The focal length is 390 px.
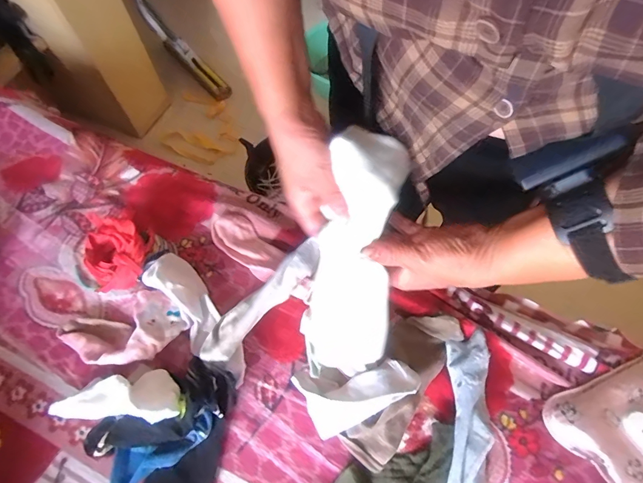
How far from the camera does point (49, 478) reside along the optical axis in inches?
18.95

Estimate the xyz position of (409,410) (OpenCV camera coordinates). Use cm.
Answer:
(10.9, 20.9, 48.7)

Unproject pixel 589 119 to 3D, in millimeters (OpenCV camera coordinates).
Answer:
(169, -77, 248)

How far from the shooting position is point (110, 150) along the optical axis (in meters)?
0.703

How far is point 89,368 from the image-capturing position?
0.526 m

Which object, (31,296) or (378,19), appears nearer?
(378,19)

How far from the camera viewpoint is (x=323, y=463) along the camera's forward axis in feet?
1.602

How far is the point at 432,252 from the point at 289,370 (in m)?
0.303

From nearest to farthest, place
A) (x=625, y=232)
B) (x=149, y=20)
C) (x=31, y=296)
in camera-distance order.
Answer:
(x=625, y=232) < (x=31, y=296) < (x=149, y=20)

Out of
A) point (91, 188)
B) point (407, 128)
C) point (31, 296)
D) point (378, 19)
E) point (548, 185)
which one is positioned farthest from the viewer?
point (91, 188)

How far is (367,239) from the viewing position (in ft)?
1.111

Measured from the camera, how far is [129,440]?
469 mm

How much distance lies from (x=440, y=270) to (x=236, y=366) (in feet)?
0.990

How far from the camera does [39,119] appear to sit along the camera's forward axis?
68.9cm

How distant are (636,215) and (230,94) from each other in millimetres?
1348

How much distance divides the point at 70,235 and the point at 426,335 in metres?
0.561

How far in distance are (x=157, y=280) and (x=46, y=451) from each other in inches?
9.91

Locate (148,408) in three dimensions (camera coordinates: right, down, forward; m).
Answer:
(-0.190, 0.184, 0.433)

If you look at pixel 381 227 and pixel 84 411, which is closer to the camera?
pixel 381 227

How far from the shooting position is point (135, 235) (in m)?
0.544

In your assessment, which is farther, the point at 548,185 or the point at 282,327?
the point at 282,327

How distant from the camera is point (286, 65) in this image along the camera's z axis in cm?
32.8
